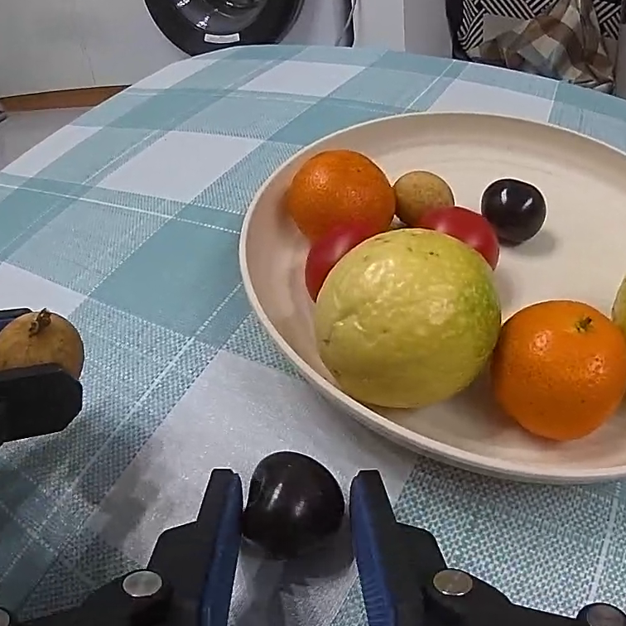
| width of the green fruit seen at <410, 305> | 4.8 centimeters. |
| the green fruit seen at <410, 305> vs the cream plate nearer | The green fruit. |
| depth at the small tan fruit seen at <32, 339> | 12.2 centimeters. |
